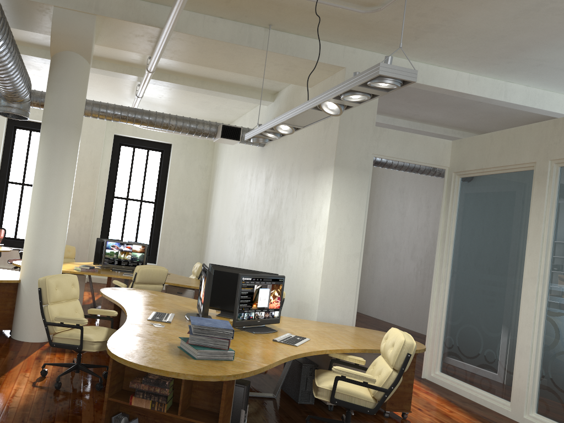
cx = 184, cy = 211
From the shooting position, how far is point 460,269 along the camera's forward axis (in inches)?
262

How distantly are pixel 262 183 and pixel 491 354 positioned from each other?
4615mm

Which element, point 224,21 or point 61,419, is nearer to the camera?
point 61,419

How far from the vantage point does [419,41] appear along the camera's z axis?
6283 millimetres

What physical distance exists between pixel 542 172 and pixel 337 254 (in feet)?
8.15

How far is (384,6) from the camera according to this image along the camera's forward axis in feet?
17.9

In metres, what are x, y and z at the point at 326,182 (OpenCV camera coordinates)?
(1.98, -0.41, 6.80)

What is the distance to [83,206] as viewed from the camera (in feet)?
41.1

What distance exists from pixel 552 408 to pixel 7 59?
7248 mm

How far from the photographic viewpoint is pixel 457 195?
686 centimetres

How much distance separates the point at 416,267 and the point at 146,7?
9.10m

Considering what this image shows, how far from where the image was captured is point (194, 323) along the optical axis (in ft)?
11.7

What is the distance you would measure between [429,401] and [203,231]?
8.16m

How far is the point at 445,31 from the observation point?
5939mm

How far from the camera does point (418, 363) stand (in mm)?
7859

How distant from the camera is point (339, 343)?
4.70m

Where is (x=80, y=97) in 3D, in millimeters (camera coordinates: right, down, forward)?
(-1349, -1479, 6352)

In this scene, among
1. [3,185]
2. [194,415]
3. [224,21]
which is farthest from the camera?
[3,185]

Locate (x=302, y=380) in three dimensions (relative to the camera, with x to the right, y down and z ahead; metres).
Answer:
(1.23, 1.76, 5.09)

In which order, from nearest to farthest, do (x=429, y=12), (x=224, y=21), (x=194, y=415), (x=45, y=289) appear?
1. (x=194, y=415)
2. (x=45, y=289)
3. (x=429, y=12)
4. (x=224, y=21)

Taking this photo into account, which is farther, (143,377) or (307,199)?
(307,199)

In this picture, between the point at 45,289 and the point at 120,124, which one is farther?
the point at 120,124

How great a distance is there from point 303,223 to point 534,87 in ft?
13.2
